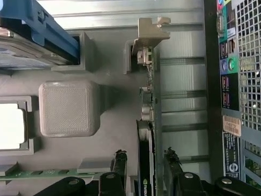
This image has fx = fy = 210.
1. camera to the grey parts tray near (115,125) distance pls
A) 369mm
B) 249mm
C) 547mm
B
2. Are the camera and the blue label near (2,52) separated by more than 80mm?
A) No
B) Yes
B
3. What distance is the green RAM stick near (23,175) from the camera at?
A) 131mm
B) 231mm
C) 406mm
D) 74mm
B
4. Between the gpu near (146,179) and the CPU chip near (5,125), which is further from where the shot was taken?
A) the CPU chip
B) the gpu
A
5. Does the spot at (179,74) appear deeper in the image than the blue bracket near (29,12)?
A) No
B) Yes
B
6. Depth check: is the spot at (96,49) in front of the spot at (5,10) from the camera's point of view?
A) No
B) Yes
A
7. Of the spot at (244,107) and the spot at (77,86), which one is farther from the camera?
A) the spot at (244,107)
B) the spot at (77,86)
A
